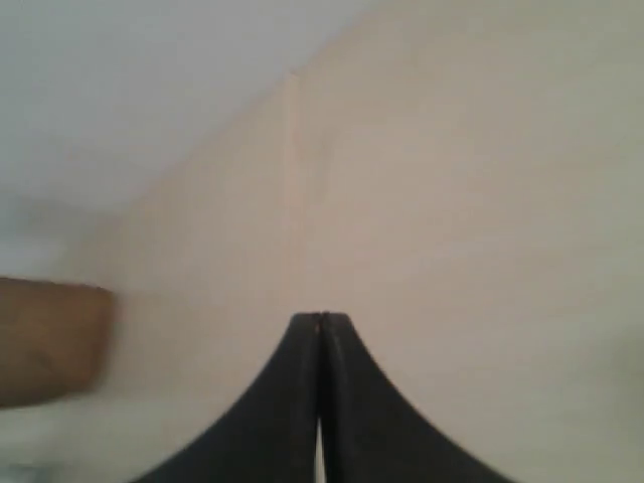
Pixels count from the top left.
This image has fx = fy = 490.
Comparing the point at (591, 227) and the point at (509, 64), the smaller distance from the camera belongs to the point at (591, 227).
The distance between the lens and the point at (480, 209) is 16.2 inches.
The direct distance between the point at (621, 237) and the point at (545, 51) works out to 6.6 inches.
